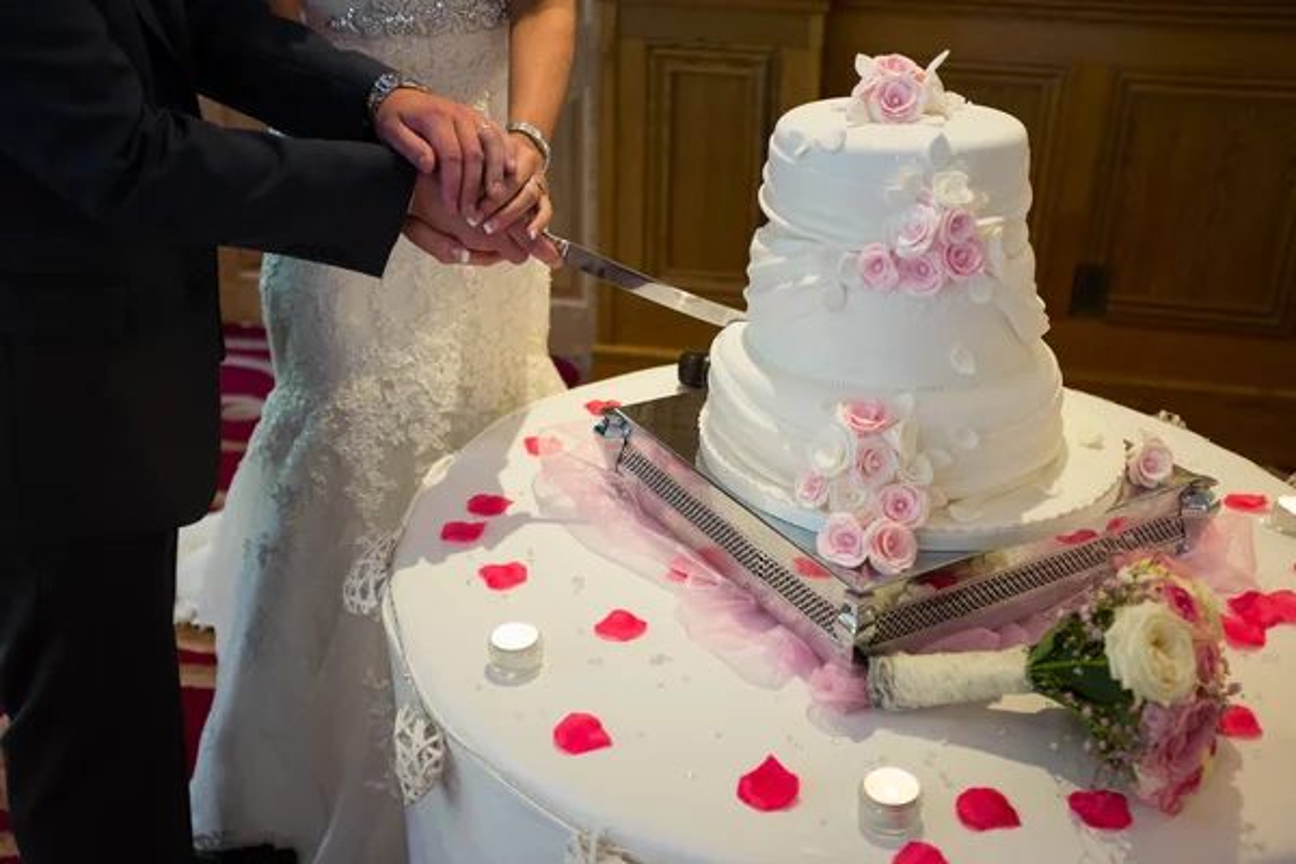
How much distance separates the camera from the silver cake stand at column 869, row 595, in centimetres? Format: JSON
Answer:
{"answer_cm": 147.5}
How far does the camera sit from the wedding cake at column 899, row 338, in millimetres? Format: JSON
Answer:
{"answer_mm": 1512}
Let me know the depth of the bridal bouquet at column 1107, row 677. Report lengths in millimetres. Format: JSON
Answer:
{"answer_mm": 1373}
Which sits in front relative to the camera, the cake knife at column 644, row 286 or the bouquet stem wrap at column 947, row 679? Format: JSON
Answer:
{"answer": "bouquet stem wrap"}
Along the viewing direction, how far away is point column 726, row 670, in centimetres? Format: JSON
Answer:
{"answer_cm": 151.6}
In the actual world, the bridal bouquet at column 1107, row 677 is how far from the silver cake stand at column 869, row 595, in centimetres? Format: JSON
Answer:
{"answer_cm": 18.5}
